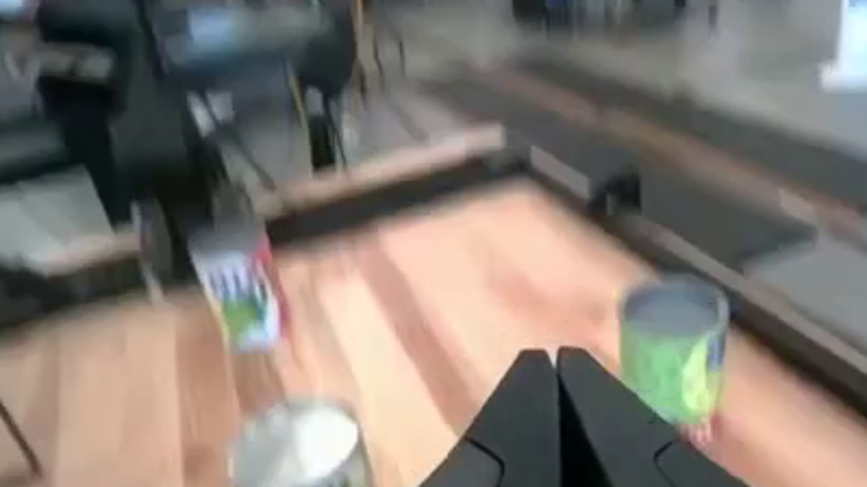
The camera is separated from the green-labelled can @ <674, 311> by 0.426 m.
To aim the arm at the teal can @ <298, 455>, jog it 0.094 m left and 0.148 m down.
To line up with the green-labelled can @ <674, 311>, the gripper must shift right.
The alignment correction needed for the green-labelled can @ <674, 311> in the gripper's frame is 0.112 m right and 0.120 m down.
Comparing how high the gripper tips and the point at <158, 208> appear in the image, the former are lower.
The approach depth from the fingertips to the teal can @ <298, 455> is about 0.189 m.
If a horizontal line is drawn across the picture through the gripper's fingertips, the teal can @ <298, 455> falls below it.
